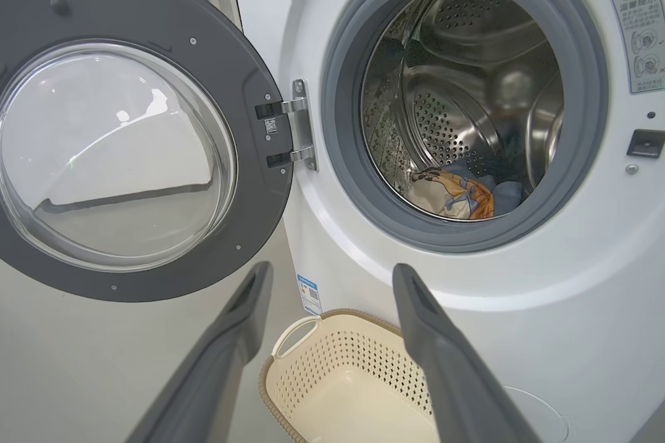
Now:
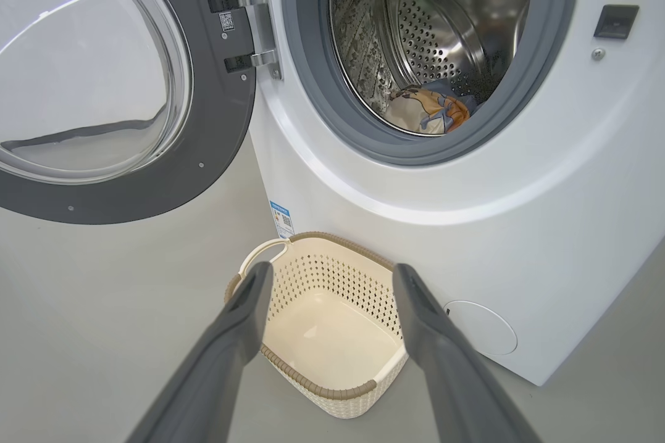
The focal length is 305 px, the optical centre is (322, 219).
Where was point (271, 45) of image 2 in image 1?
[309, 142]
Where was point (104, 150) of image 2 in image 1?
[149, 239]
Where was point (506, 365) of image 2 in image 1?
out of view
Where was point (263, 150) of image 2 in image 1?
[293, 229]
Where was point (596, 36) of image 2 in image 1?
[629, 154]
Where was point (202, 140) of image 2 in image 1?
[241, 226]
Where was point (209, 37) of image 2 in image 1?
[255, 140]
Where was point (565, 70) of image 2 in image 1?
[600, 180]
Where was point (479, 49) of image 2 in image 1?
[493, 134]
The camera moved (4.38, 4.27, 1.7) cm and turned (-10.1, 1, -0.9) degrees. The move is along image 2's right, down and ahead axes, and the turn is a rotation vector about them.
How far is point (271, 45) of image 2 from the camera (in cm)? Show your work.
In image 1: (309, 142)
Lens distortion: small
With the camera's turn undone = (309, 142) rotated by (10.1, -1, 0.9) degrees = (304, 81)
Disparity in y = 81 - 45 = 36 px
Pixels from centre = 81 - 219 = -138 px
Depth = (focal length × move down - pixels from centre × move ahead) / disparity = (305 × 4.27 - (-138) × 1.7) / 36 = (1302.35 - (-234.6)) / 36 = 1536.95 / 36 = 42.7 cm
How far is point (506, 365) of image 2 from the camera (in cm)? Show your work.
In image 1: out of view, so can't triangulate
Depth by eye ≈ 40.8 cm
